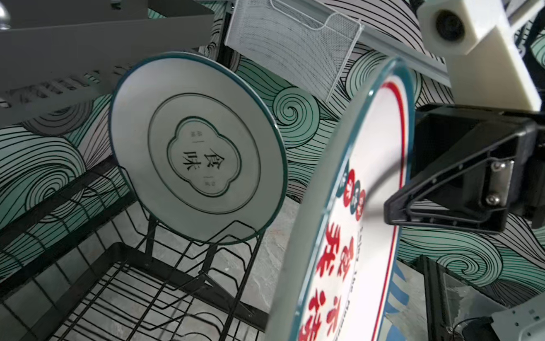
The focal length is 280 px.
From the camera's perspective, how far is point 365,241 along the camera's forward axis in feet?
0.566

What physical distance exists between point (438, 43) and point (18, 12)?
14.47 inches

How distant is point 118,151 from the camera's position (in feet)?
0.988

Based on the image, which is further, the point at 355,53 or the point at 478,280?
the point at 478,280

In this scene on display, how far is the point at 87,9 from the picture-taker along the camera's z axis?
0.341 metres

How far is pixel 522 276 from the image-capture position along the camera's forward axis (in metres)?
0.741

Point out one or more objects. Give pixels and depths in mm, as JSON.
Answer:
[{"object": "emblem plate", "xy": [196, 145], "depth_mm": 298}]

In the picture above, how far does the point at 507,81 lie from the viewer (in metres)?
0.186

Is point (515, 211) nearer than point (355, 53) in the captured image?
Yes

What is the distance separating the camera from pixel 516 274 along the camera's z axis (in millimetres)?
743

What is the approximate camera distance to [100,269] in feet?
1.382

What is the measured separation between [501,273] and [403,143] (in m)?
0.832

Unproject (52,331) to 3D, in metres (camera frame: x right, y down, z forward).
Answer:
(-0.306, 0.209, 0.348)

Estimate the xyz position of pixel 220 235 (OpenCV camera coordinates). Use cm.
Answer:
(-6.4, 7.6, 33.4)

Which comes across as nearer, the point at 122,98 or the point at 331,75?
the point at 122,98

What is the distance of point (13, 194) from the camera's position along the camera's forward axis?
382 mm

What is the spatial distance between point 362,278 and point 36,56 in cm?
26.2

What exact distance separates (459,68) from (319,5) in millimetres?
477
